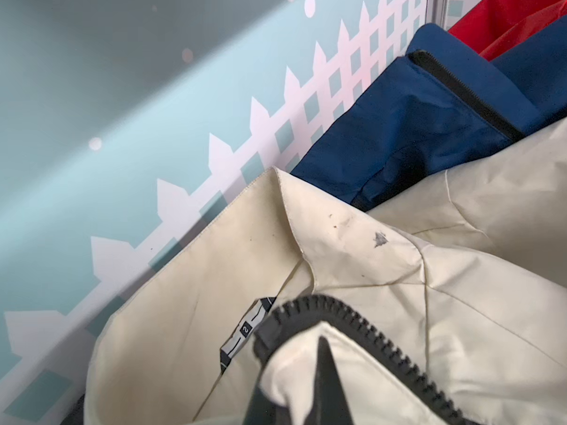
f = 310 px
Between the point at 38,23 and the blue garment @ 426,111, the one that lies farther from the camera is the blue garment @ 426,111.
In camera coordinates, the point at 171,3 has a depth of 221mm.
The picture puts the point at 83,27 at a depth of 187mm.
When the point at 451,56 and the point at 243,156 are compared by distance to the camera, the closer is the point at 451,56.
